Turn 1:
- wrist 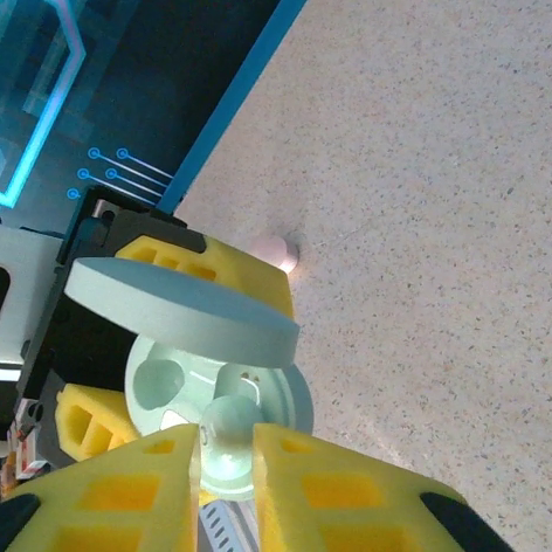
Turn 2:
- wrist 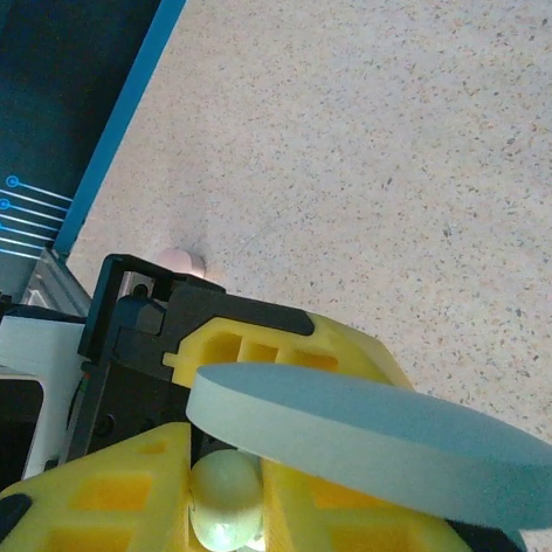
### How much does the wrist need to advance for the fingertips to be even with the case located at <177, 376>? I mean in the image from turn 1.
36 millimeters.

